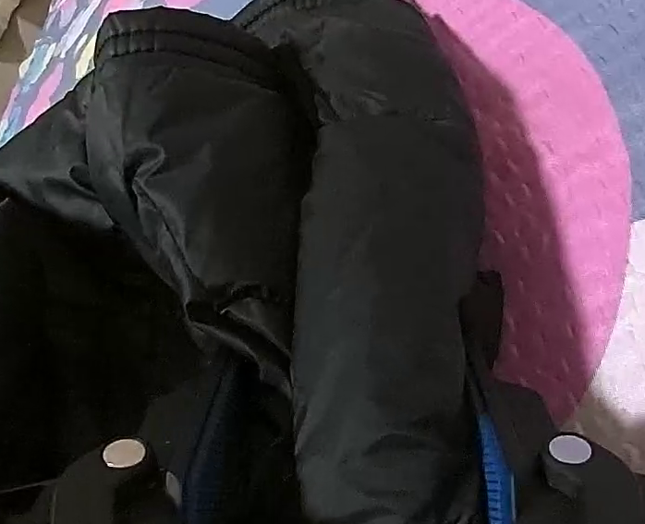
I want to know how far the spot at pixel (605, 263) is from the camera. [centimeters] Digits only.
10.7

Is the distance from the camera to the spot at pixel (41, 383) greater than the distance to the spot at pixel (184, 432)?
yes

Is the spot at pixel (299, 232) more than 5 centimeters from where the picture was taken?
yes

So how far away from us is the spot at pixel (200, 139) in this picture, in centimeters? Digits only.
11.3

